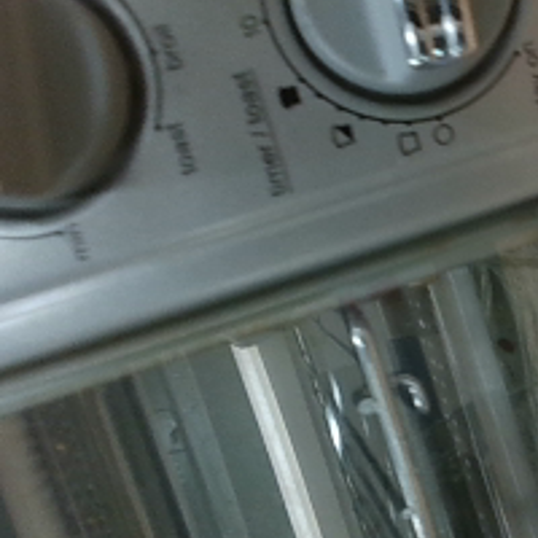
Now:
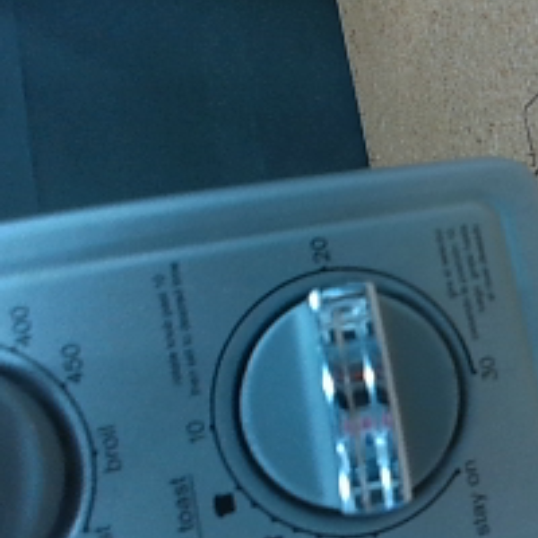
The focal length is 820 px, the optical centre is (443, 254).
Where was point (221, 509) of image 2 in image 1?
[287, 101]
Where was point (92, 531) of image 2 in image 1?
[164, 128]
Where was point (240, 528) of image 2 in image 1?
[308, 118]
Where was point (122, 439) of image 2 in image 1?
[178, 38]
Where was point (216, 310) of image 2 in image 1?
out of view
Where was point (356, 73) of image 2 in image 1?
out of view
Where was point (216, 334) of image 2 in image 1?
out of view
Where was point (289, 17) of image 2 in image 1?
out of view
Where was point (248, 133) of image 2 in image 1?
out of view
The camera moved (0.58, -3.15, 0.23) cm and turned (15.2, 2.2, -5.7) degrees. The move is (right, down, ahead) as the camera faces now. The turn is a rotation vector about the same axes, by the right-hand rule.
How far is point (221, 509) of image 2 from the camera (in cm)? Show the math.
Match in image 1: (287, 101)
Lens distortion: small
Without the rotation = (287, 101) rotated by (-15.2, -2.2, 5.7) degrees = (262, 304)
Shift in y = 304 - 509 = -205 px
Pixels from centre = 304 - 254 = 50 px
Depth = (focal length * move down - pixels from centre * move ahead) / shift = (820 * (-3.15) - 50 * 0.23) / (-205) = (-2583 - 11.5) / (-205) = -2594.5 / (-205) = 12.7 cm
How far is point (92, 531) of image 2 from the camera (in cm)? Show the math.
Match in image 1: (164, 128)
Lens distortion: small
Without the rotation = (164, 128) rotated by (-15.2, -2.2, 5.7) degrees = (134, 317)
Shift in y = 317 - 531 = -214 px
Pixels from centre = 317 - 254 = 63 px
Depth = (focal length * move down - pixels from centre * move ahead) / shift = (820 * (-3.15) - 63 * 0.23) / (-214) = (-2583 - 14.49) / (-214) = -2597.49 / (-214) = 12.1 cm
